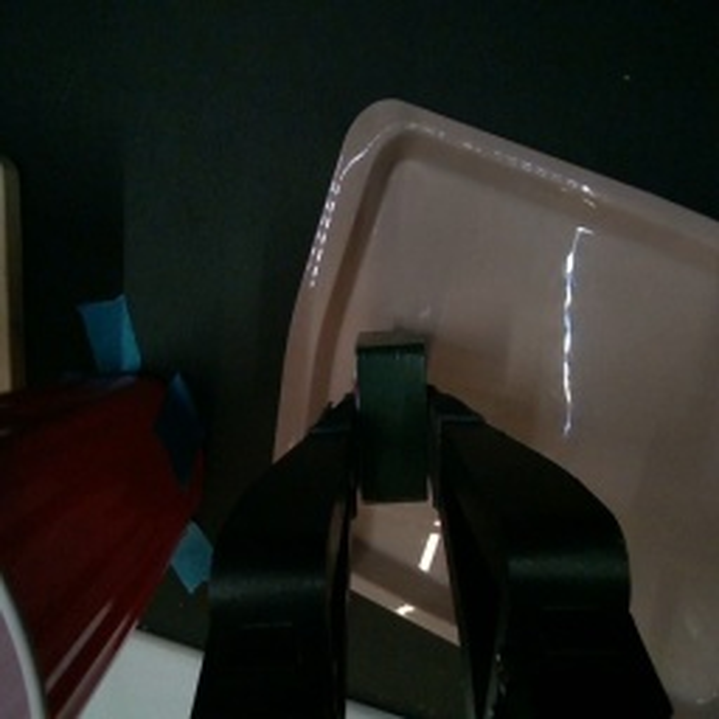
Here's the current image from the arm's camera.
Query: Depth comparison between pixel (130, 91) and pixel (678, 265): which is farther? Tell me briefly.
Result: Pixel (130, 91) is further away.
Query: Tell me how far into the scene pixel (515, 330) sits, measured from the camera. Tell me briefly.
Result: Looks like 161 millimetres.
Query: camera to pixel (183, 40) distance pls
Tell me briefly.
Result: Maybe 170 millimetres.
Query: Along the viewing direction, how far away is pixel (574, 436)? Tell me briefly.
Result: Roughly 162 millimetres.
